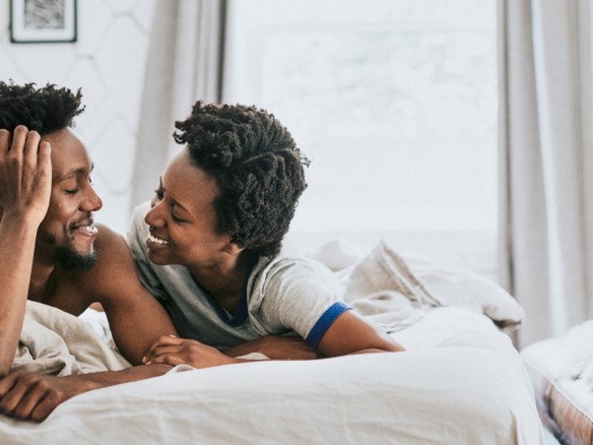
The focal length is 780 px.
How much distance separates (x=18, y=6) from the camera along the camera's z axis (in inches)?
141

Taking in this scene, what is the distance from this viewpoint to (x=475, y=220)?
3.59 meters

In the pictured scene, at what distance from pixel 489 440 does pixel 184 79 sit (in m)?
2.58

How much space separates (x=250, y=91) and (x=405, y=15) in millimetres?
804

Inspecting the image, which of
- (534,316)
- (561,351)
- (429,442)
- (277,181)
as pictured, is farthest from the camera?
(534,316)

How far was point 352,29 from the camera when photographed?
12.0 feet

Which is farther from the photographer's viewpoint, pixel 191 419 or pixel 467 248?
pixel 467 248

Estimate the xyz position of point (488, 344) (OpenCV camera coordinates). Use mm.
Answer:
(416, 264, 1701)

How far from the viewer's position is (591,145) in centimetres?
327

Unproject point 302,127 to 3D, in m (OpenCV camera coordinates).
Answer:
(0.03, -0.45, 3.70)

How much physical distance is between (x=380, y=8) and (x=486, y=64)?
557 mm

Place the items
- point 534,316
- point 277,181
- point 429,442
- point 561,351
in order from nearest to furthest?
1. point 429,442
2. point 277,181
3. point 561,351
4. point 534,316

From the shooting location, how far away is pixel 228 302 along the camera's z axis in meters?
1.80

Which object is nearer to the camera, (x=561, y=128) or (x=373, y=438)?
(x=373, y=438)

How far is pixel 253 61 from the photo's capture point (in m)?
3.67

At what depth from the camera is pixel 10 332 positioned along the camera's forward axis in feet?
4.30

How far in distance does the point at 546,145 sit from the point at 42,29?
2.31m

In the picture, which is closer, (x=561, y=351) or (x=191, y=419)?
(x=191, y=419)

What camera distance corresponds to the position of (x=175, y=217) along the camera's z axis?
1678 mm

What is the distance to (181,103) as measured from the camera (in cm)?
334

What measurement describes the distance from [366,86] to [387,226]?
0.67m

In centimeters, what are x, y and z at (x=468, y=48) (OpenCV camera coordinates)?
(80, -81, 365)

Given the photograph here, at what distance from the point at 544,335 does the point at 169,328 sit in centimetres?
204
